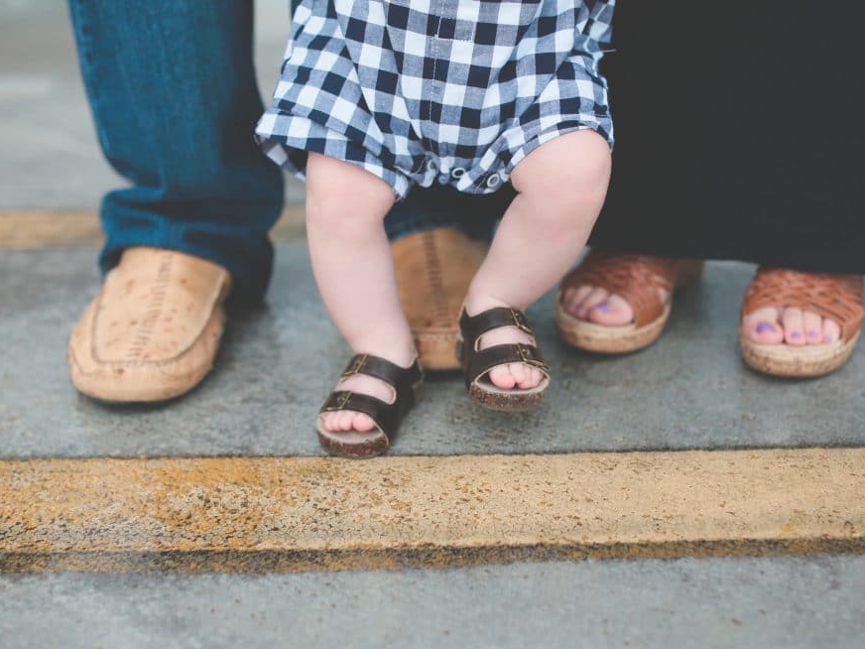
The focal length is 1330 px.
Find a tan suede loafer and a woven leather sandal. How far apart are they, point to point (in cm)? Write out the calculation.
Tan suede loafer: at (149, 328), depth ~ 96.7 cm
Woven leather sandal: at (631, 289), depth ~ 100.8 cm
Offset in the image plane ~ 35.8 cm
Depth offset = 100.8 - 96.7 = 4.1 cm
Straight-line distance = sqrt(offset in the image plane**2 + depth offset**2) = sqrt(35.8**2 + 4.1**2) = 36.0 cm
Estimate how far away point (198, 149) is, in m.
1.001
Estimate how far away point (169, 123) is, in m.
0.993
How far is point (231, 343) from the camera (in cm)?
103.4
